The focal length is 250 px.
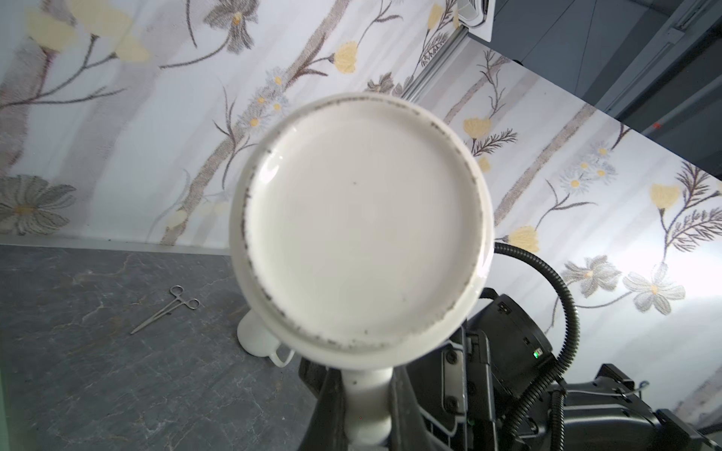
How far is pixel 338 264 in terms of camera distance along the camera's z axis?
0.068 metres

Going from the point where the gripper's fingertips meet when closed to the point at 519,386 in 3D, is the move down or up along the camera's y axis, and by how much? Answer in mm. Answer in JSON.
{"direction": "down", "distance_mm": 79}

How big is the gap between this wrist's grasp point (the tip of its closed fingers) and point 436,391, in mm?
68

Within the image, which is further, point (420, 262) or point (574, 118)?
point (574, 118)

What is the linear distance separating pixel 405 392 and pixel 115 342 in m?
0.477

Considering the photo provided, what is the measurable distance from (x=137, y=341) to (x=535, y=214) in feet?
2.911

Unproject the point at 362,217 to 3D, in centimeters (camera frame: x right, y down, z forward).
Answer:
(-0.2, -0.1, 7.0)

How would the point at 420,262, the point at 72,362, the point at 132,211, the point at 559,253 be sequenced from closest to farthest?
1. the point at 420,262
2. the point at 72,362
3. the point at 132,211
4. the point at 559,253

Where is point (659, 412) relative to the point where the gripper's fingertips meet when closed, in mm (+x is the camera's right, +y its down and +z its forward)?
(321, 145, 183)

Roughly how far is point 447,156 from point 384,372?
0.063 meters

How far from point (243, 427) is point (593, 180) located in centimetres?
92.3

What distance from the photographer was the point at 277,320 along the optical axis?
0.215ft

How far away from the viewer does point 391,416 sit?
7.2 centimetres

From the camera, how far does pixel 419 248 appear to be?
6.9cm

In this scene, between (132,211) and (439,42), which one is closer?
(132,211)

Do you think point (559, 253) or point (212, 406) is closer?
point (212, 406)

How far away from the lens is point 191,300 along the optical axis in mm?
491

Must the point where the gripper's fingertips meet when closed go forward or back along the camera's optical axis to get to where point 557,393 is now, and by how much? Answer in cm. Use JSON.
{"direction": "forward", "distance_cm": 16.6}

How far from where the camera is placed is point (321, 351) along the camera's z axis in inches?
2.53

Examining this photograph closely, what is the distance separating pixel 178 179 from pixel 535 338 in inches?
25.05

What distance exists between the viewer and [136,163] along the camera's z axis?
0.444 meters

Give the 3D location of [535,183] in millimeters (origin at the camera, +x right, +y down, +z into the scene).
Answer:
(465, -104, 705)

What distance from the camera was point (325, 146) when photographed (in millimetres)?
73

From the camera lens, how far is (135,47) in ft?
1.171

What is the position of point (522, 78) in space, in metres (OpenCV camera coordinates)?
(0.456, -0.404, 0.753)

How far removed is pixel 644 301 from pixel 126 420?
0.994 m

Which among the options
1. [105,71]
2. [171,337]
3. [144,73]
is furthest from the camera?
[171,337]
